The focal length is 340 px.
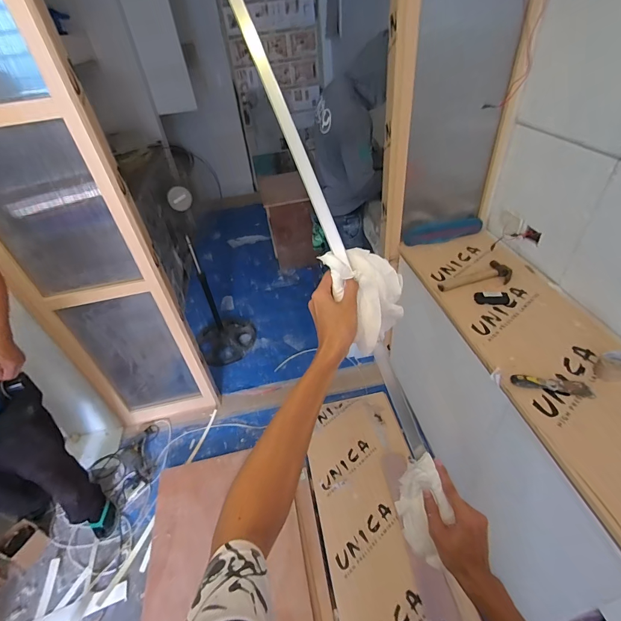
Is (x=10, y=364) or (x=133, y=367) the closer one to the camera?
(x=10, y=364)

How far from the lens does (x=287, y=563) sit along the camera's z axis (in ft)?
4.521

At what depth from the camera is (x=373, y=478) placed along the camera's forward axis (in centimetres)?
161.8

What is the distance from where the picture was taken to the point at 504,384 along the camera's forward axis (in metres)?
0.960

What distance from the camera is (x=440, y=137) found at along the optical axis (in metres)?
1.483

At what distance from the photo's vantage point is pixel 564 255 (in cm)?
119.5

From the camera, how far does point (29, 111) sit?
1.018 m

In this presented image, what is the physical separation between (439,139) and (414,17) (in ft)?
1.857

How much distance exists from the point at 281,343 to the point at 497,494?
4.627 feet

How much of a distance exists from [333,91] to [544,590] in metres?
2.040

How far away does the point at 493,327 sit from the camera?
1.119 meters

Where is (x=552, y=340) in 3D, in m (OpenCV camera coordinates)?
(0.739, 0.091, 1.055)

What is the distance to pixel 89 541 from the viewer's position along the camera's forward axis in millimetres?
1528

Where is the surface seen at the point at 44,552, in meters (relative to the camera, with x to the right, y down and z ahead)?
(-1.171, 1.062, 1.516)

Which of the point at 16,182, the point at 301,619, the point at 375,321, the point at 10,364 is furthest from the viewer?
the point at 301,619

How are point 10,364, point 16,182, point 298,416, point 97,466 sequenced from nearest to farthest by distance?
point 298,416
point 10,364
point 16,182
point 97,466

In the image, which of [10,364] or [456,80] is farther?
[456,80]

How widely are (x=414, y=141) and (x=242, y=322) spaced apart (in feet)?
5.372

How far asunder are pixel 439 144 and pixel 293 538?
5.874 feet

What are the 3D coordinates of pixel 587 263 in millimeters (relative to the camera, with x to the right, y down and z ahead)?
(918, -157, 1145)

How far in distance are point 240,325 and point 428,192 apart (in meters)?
1.539

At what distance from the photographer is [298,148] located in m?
0.508

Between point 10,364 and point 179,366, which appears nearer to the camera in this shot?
point 10,364
